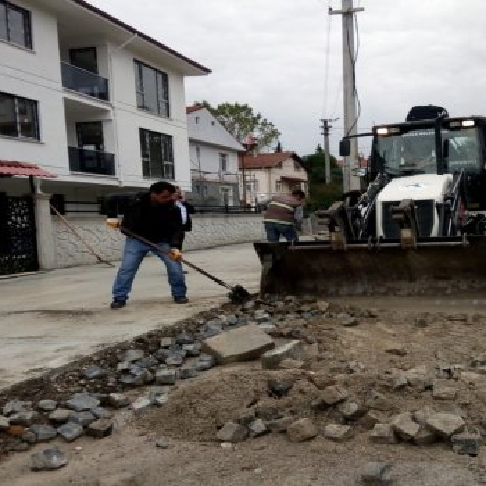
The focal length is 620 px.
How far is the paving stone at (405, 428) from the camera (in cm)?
363.5
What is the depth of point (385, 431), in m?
3.65
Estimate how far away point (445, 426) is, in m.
3.60
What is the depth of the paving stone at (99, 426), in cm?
399.0
